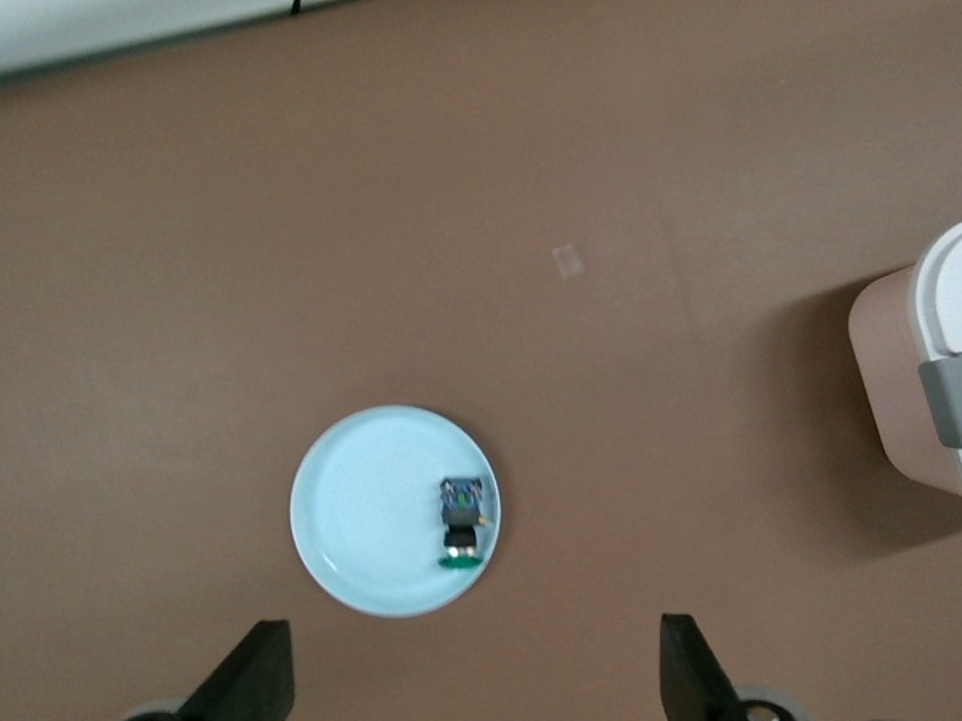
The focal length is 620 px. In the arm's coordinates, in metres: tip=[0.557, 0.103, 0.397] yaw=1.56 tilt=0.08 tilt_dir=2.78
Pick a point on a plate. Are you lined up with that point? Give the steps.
Plate: pixel (362, 514)
Where the gripper would land: (497, 454)
Gap right in the image ≈ -0.124 m
Gap up in the image ≈ -0.051 m
Image right, in the arm's axes = (cos(yaw), sin(yaw)) = (cos(1.56), sin(1.56)) = (0.011, 1.000)
Image up, in the arm's axes = (-sin(yaw), cos(yaw)) = (-1.000, 0.011)
Move = gap right · image right + gap up · image up = -0.124 · (0.011, 1.000) + (-0.051) · (-1.000, 0.011) = (0.050, -0.125) m
Goal = tip + move = (0.557, 0.103) + (0.050, -0.125) = (0.607, -0.022) m
Length of the move = √(0.050² + (-0.125)²) = 0.135 m
Lined up (within 0.02 m)? 0.135 ≥ 0.02, so no
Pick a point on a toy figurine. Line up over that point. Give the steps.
Toy figurine: pixel (464, 524)
Where the gripper would land: (497, 454)
Gap right in the image ≈ -0.029 m
Gap up in the image ≈ -0.056 m
Image right, in the arm's axes = (cos(yaw), sin(yaw)) = (cos(1.56), sin(1.56)) = (0.011, 1.000)
Image up, in the arm's axes = (-sin(yaw), cos(yaw)) = (-1.000, 0.011)
Move = gap right · image right + gap up · image up = -0.029 · (0.011, 1.000) + (-0.056) · (-1.000, 0.011) = (0.056, -0.030) m
Goal = tip + move = (0.557, 0.103) + (0.056, -0.030) = (0.613, 0.073) m
Length of the move = √(0.056² + (-0.030)²) = 0.064 m
Already lined up (within 0.02 m)? 0.064 ≥ 0.02, so no
